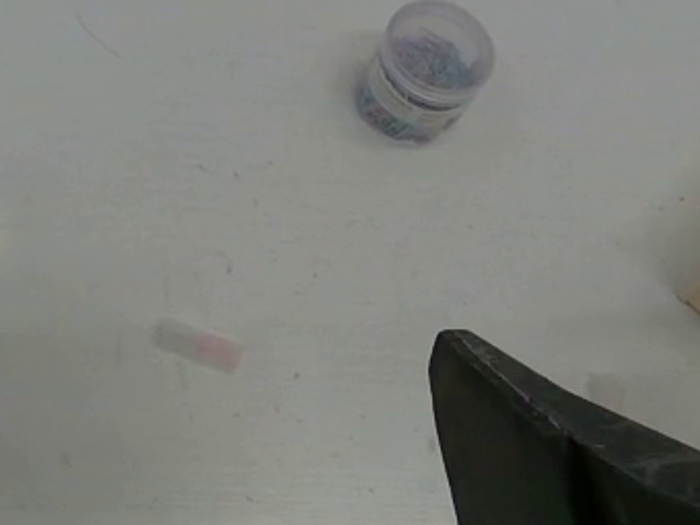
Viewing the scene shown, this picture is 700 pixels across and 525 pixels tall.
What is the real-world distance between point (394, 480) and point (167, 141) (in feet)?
0.681

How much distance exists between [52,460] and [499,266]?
0.793ft

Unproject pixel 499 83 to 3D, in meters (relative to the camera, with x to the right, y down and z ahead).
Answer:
(0.086, -0.105, 0.487)

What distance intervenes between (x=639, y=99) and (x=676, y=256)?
10.2 cm

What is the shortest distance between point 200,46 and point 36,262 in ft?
0.525

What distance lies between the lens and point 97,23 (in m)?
0.447

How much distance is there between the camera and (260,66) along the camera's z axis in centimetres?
45.8

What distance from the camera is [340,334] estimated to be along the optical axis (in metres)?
0.399

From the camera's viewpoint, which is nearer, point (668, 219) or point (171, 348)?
point (171, 348)

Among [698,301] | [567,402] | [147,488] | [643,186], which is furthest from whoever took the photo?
[643,186]

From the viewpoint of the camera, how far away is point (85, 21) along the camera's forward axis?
1.462ft

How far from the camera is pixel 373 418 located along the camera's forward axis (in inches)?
15.13

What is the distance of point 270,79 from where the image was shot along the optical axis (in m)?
0.455

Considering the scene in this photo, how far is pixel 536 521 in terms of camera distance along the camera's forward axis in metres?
0.103

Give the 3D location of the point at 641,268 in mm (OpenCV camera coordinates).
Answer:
(152, 3, 451)

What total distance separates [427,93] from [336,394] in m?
0.157

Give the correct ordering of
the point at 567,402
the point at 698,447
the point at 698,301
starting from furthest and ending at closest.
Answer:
1. the point at 698,301
2. the point at 698,447
3. the point at 567,402

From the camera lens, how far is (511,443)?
0.111 m

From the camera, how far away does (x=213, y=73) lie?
0.449m

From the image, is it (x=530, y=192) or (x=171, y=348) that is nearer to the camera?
(x=171, y=348)

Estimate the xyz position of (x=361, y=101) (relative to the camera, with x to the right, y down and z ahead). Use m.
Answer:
(0.005, -0.089, 0.453)

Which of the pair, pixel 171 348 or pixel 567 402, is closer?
pixel 567 402

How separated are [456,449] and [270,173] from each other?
30.7 cm
